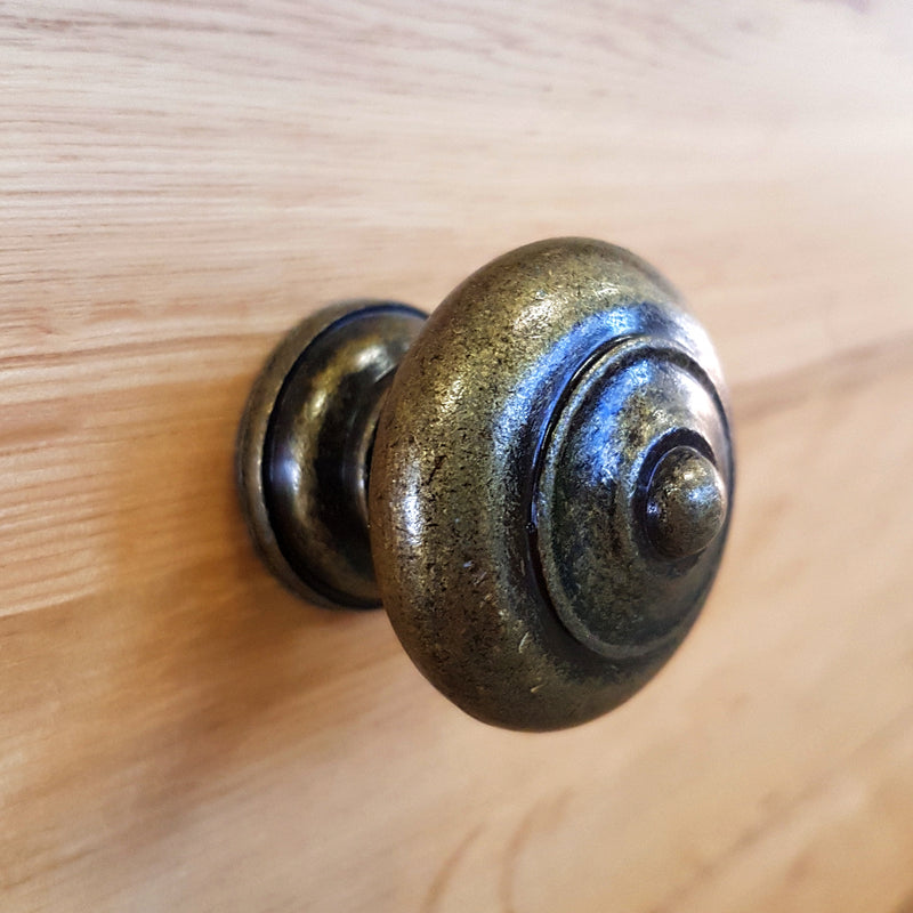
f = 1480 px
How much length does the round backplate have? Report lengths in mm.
24 mm
